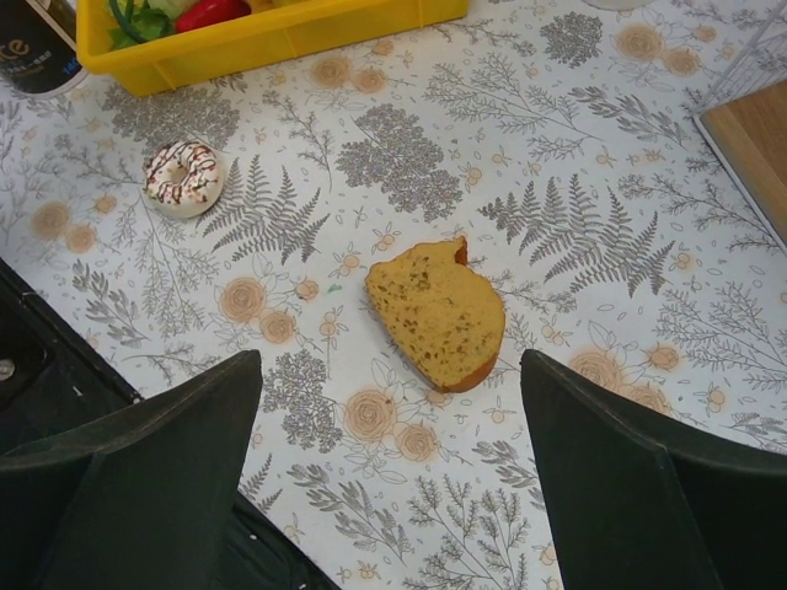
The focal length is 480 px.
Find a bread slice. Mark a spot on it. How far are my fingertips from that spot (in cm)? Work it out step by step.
Where the fingertips would meet: at (389, 362), depth ≈ 14.9 cm
Bread slice: at (438, 307), depth ≈ 36.5 cm
Ahead = object depth - fingertip depth = 36.5 - 14.9 = 21.6 cm
Right of the fingertips ≈ 3.5 cm
Down from the fingertips ≈ -1.3 cm
Straight-line distance = √(ahead² + right² + down²) = √(21.6² + 3.5² + (-1.3)²) = 21.9 cm
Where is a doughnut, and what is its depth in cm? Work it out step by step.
Position in the image: (185, 175)
Opposite edges: (145, 180), (223, 180)
Apparent size = 223 - 145 = 78 px
Real size ≈ 6.6 cm
Distance = focal length · real size / apparent size = 480 · 6.6 / 78 = 40.6 cm
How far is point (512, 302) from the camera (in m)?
0.385
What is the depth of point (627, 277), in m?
0.381
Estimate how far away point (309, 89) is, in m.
0.462
